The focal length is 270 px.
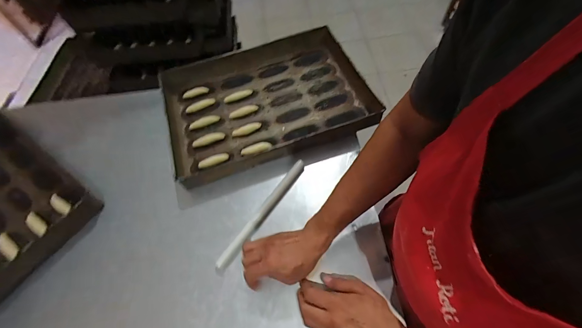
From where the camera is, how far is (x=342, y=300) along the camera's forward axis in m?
0.424

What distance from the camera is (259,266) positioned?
0.464m

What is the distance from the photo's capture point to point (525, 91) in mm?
187

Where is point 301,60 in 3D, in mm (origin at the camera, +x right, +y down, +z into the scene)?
(32, -310, 823)

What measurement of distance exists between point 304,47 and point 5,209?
878mm

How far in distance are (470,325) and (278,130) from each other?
1.789 feet

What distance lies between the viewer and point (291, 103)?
74.5 cm

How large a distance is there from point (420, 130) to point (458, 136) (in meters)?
0.178

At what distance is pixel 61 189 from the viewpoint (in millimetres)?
653

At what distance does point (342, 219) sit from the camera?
0.461m

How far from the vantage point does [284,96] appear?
0.758 meters

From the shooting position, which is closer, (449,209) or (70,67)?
(449,209)

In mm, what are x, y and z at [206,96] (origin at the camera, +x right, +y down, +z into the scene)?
(-237, -189, 770)

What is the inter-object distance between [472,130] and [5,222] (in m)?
0.955

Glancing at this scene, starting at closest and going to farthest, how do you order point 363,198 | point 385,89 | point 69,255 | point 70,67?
point 363,198 < point 69,255 < point 70,67 < point 385,89

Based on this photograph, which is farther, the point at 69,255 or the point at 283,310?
the point at 69,255

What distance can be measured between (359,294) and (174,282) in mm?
347

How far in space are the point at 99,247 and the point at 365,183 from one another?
560 millimetres

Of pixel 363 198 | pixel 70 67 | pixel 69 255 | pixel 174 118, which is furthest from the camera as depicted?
pixel 70 67

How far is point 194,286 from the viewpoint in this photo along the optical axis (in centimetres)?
51.6

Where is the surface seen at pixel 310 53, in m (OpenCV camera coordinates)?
(0.057, -0.330, 0.825)

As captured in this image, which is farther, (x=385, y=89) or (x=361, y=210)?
(x=385, y=89)

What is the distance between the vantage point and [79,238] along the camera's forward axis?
0.587 metres
